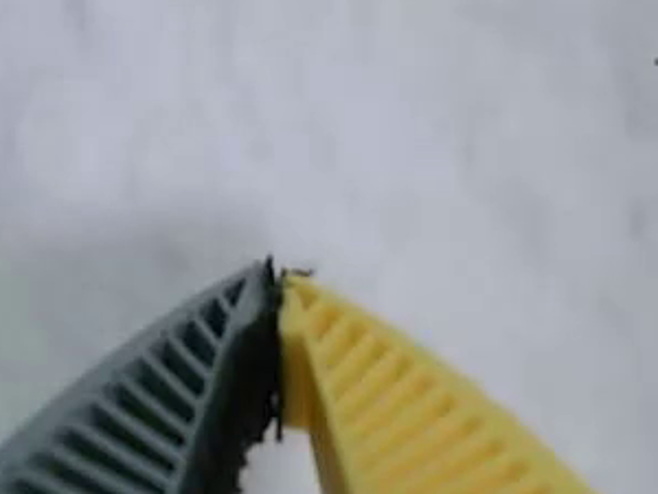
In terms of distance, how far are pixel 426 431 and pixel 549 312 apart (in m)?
0.040

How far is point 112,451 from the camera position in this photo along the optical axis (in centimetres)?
9.6

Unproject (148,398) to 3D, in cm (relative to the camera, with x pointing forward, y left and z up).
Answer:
(10.3, 1.8, -1.5)

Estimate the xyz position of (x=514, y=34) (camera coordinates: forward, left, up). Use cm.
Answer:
(13.3, -2.5, 2.9)

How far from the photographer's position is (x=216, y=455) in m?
0.102

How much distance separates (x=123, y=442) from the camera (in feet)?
0.329

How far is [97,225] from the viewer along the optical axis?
135 millimetres

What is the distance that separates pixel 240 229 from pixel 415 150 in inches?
1.02

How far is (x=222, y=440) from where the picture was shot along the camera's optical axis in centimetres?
10.4

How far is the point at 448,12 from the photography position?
0.133 m

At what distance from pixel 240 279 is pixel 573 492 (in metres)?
0.050

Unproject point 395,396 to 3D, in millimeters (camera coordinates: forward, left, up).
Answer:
(106, -7, -15)

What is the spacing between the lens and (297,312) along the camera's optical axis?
0.120m

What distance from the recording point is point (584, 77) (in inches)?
5.24

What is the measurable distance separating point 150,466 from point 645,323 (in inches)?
2.76

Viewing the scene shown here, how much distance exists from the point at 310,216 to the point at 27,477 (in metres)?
0.055

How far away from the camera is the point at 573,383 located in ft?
0.443

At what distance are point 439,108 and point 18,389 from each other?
0.223 feet
